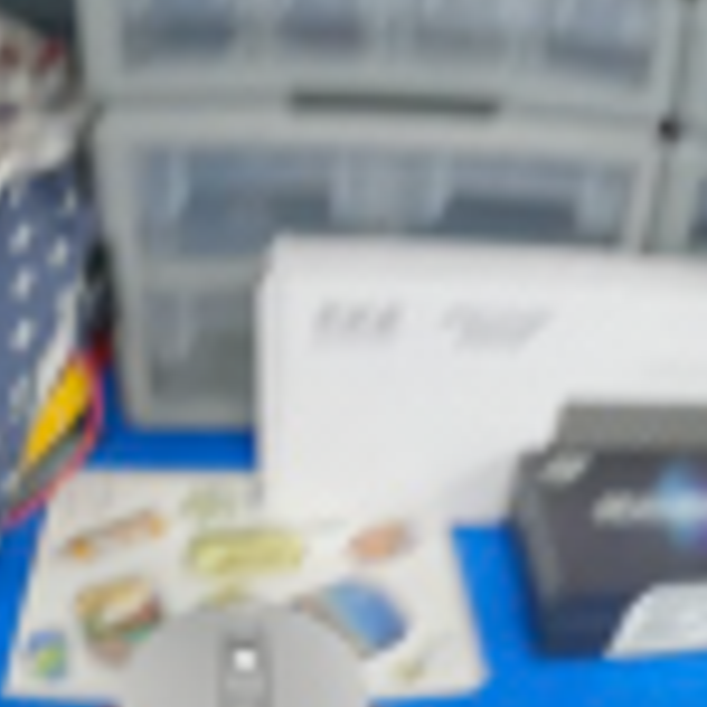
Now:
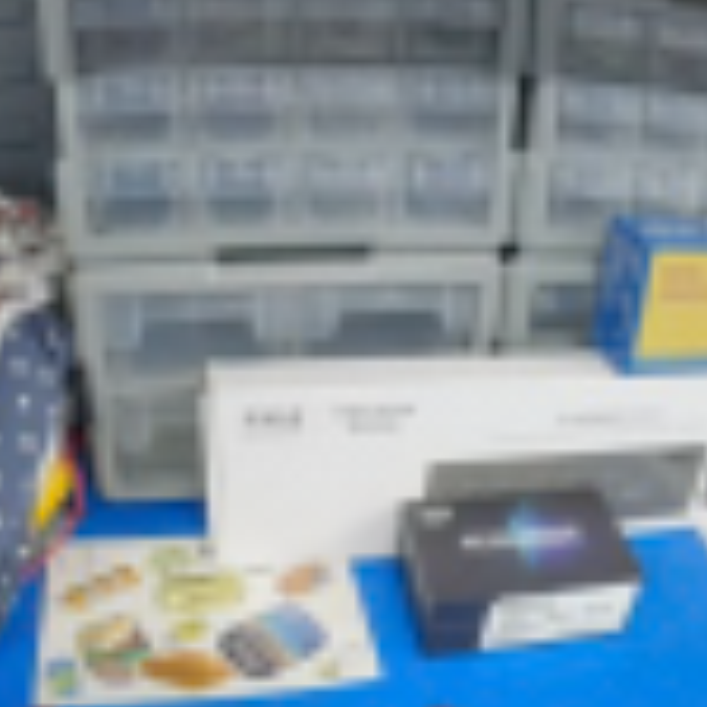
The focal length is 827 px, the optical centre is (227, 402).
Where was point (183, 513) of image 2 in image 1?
[231, 446]
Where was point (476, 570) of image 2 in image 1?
[616, 548]
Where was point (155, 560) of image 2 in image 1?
[189, 506]
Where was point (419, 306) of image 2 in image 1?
[552, 191]
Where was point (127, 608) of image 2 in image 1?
[145, 567]
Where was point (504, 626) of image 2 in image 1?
[647, 625]
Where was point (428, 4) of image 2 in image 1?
out of view
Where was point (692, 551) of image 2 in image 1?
out of view
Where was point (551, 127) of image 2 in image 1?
out of view
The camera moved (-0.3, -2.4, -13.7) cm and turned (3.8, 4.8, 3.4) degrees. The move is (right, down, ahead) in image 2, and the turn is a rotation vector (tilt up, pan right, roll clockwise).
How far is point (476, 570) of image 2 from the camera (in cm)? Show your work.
Same point in image 1: (616, 548)
Lens distortion: too large to triangulate
Depth by eye ≈ 47.8 cm
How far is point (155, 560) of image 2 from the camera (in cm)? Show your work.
Same point in image 1: (189, 506)
Lens distortion: small
Corrected for the turn = (189, 506) rotated by (-3.8, -4.8, -3.4) degrees = (126, 567)
Parallax in x = 126 − 155 = -29 px
Pixels from centre = 126 − 227 = -101 px
Depth = (focal length × move right − pixels from centre × move ahead) / parallax = (827 × (-0.3) − (-101) × (-13.7)) / (-29) = (-248.1 − 1383.7) / (-29) = -1631.8 / (-29) = 56.3 cm
